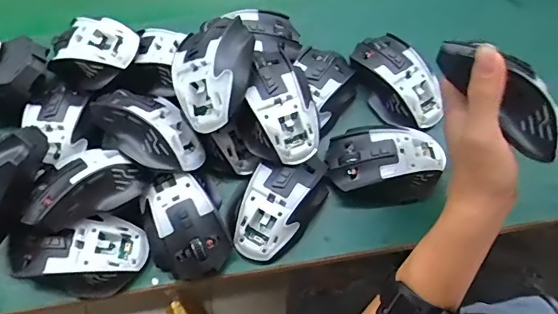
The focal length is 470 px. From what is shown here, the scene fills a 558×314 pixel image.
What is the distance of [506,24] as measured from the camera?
66.8 centimetres

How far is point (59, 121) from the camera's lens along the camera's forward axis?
1.475ft

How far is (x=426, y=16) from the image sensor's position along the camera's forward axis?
69.2 cm

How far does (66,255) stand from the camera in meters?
0.396

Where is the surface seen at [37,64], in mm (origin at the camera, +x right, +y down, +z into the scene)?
(-234, -90, 450)

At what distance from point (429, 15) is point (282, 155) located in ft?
1.302

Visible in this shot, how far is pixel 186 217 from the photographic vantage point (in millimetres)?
411

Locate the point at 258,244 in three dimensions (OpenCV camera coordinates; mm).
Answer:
(-19, 81, 430)

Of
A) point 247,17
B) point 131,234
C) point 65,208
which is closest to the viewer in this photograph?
point 65,208

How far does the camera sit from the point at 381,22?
0.730 metres

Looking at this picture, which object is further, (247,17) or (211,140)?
(247,17)

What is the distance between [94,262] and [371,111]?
310 millimetres

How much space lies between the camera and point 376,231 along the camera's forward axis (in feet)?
1.483

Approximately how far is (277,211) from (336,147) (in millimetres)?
97

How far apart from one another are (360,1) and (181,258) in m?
0.468

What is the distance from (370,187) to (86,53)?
0.997ft

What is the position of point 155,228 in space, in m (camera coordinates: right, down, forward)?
(-0.109, 0.063, 0.413)

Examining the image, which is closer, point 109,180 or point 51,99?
point 109,180

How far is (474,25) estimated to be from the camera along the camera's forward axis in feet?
2.230

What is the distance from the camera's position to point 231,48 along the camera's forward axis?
1.405ft

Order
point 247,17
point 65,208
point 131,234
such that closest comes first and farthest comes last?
point 65,208, point 131,234, point 247,17

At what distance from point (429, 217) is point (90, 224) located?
1.038 ft
